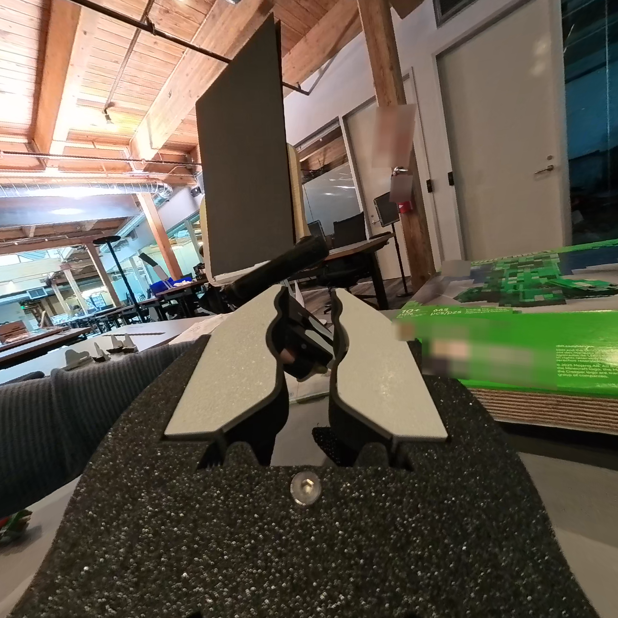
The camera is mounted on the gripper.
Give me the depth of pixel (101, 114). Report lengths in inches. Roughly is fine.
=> 146 in
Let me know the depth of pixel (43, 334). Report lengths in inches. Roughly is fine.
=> 121 in
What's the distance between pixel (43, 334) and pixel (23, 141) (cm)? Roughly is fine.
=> 300 cm
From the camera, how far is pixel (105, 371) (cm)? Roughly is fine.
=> 23 cm
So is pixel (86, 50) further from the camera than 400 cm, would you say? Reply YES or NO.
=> NO
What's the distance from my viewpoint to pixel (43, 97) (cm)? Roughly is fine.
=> 305 cm
